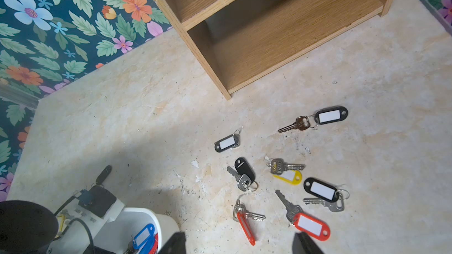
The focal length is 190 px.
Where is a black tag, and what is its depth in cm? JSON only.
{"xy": [243, 167], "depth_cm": 32.2}
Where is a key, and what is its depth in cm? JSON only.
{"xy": [302, 123], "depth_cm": 31.3}
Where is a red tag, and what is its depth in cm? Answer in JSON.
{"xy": [307, 224], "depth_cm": 26.1}
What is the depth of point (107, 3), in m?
0.49
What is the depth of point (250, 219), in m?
0.29
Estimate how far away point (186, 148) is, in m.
0.38
